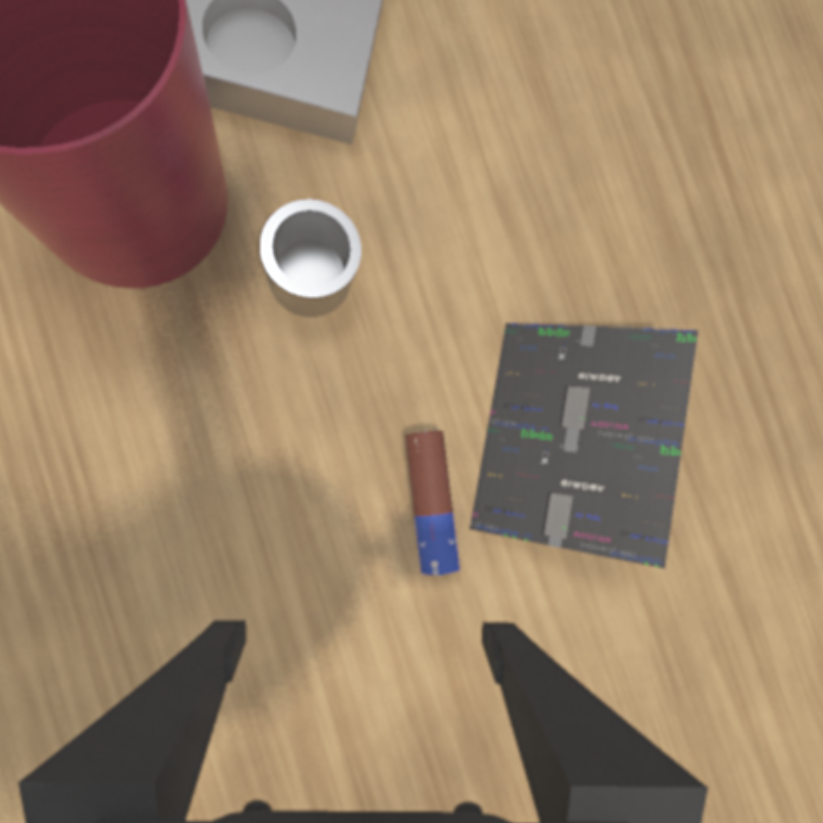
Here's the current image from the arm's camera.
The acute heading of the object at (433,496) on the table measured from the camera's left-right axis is 83 degrees.
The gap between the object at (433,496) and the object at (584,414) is 1.2 centimetres.
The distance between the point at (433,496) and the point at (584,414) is 8.0 centimetres.
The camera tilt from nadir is 14 degrees.
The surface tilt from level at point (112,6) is 90 degrees.
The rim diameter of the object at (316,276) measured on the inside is 3.4 centimetres.
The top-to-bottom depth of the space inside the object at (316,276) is 2.8 centimetres.
